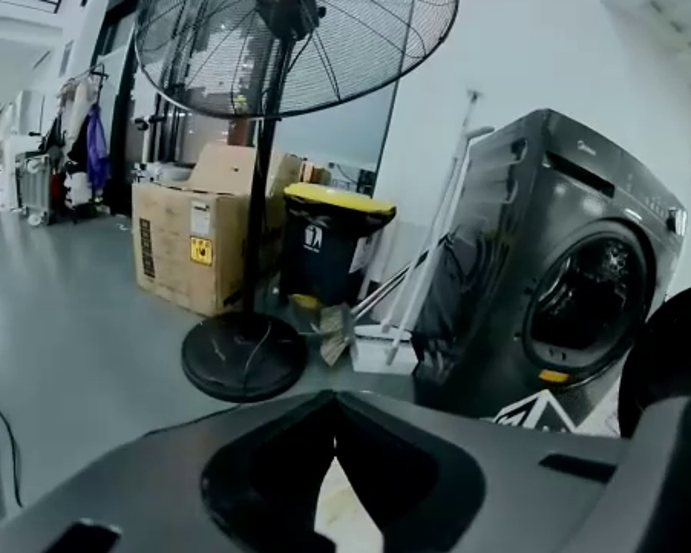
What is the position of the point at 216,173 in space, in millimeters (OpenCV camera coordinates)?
(-633, -515, 995)

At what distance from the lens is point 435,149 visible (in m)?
0.999

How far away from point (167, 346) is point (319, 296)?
2.038ft

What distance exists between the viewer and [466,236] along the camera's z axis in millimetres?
674

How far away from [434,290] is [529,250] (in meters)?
0.497

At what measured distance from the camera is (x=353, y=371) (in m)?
0.780

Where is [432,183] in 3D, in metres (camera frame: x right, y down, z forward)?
(0.426, -0.452, 1.050)

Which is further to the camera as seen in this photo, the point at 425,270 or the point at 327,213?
the point at 327,213

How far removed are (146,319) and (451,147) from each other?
1.519 m

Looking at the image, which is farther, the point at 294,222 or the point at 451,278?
the point at 294,222

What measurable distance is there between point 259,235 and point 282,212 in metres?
0.634

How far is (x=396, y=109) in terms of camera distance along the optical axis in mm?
963

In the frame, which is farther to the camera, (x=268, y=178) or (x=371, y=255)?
(x=371, y=255)

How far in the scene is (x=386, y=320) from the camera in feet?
2.784

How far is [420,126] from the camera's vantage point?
975mm

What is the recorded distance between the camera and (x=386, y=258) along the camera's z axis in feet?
3.927

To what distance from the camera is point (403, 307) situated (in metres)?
1.061
